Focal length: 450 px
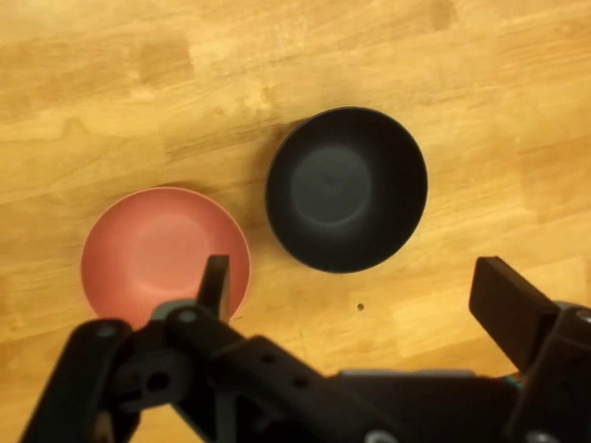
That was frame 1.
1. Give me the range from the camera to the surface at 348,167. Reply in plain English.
Roughly 0.519 m from the viewpoint.
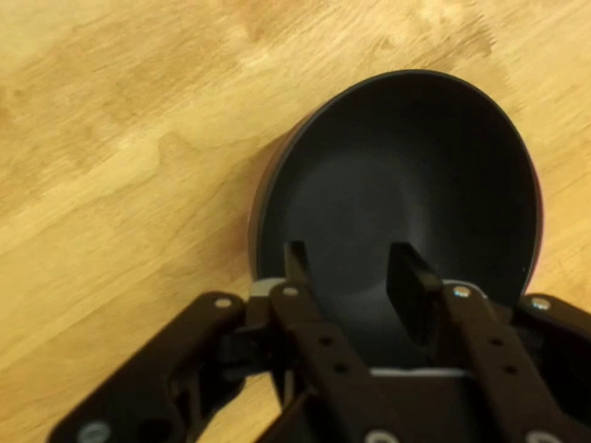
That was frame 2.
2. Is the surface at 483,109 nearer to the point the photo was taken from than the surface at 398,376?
no
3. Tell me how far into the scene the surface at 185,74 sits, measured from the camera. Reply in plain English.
About 0.282 m.
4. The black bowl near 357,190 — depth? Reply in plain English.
It's 0.284 m away.
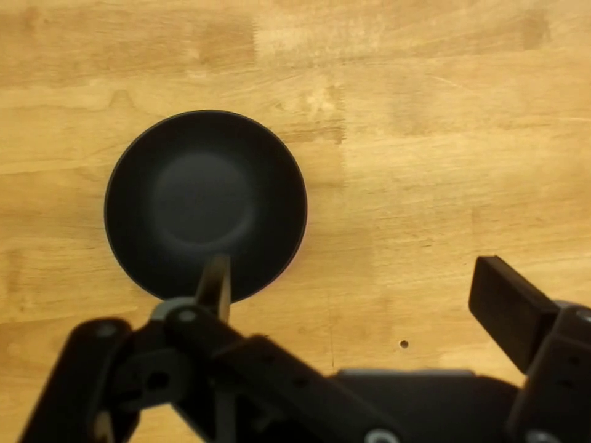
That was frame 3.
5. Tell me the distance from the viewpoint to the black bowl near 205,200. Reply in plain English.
Approximately 0.444 m.
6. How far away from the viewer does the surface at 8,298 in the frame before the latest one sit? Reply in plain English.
The depth is 0.285 m.
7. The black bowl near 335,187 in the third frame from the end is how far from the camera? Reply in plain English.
The camera is 0.521 m from the black bowl near 335,187 in the third frame from the end.
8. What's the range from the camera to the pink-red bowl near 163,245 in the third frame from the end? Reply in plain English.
0.507 m or so.
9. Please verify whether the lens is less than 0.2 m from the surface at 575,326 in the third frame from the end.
yes
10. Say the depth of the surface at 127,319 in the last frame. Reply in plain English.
That's 0.464 m.
